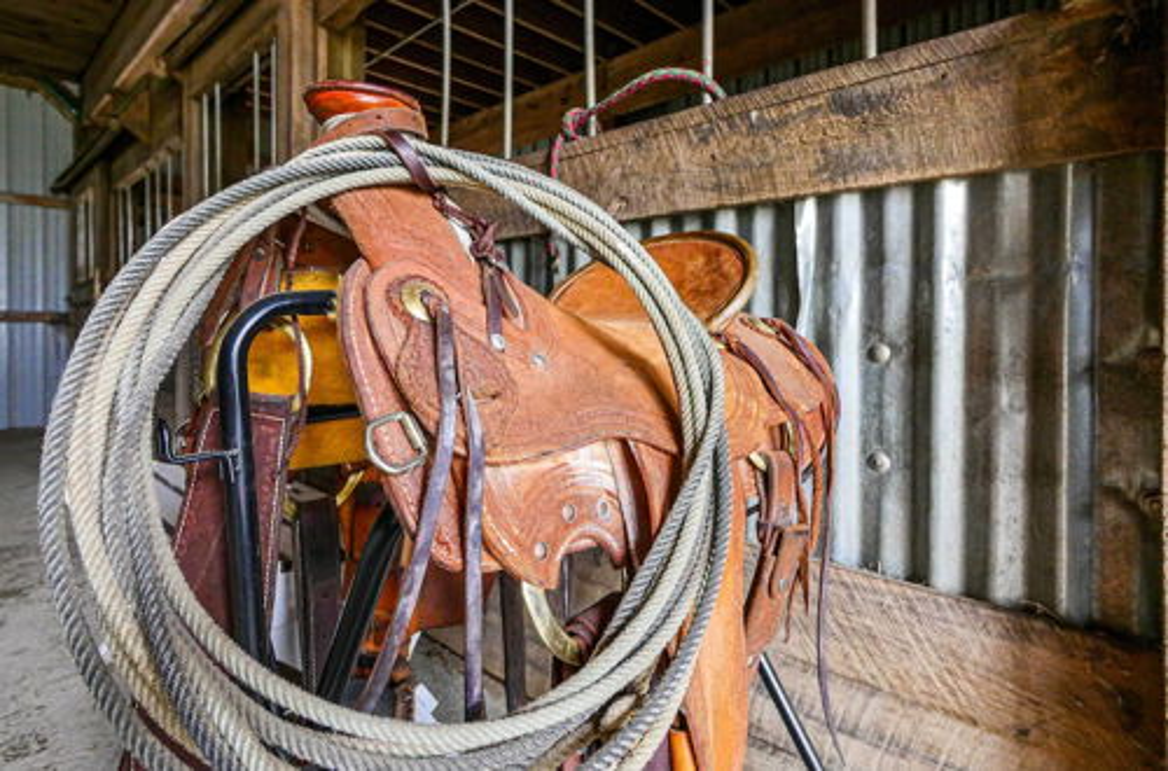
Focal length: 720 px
[request] What's the distance from my viewpoint to the metal buckle at pixel (550, 627)?
[a] 0.370 metres
[b] 0.720 metres
[reply] b
[request] Would you mind estimating how wide the metal pipe at pixel (244, 461) is?
[a] 0.042 metres
[b] 0.007 metres
[c] 0.013 metres
[d] 0.023 metres
[reply] d
[request] How long is the metal buckle at pixel (550, 627), measured along its longest visible side?
[a] 0.097 metres
[b] 0.052 metres
[c] 0.028 metres
[d] 0.015 metres
[reply] a
[request] Teleop here, how wide is the leather strap at pixel (428, 508) so I can set the jaws?
[reply] 0.013 metres
